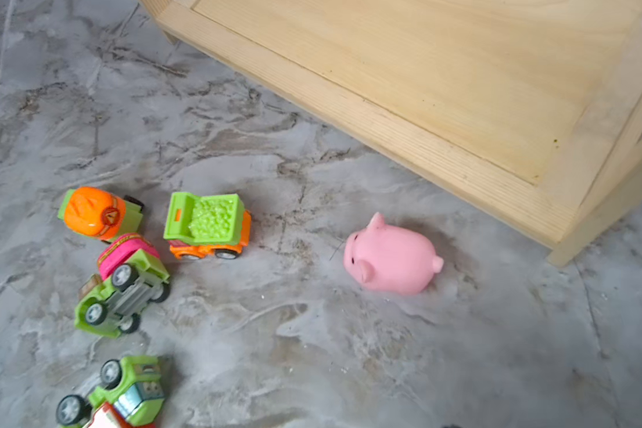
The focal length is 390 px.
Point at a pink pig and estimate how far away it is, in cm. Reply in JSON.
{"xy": [390, 260], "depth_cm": 18.5}
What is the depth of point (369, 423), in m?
0.19
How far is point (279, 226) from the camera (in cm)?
23.0
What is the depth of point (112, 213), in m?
0.22
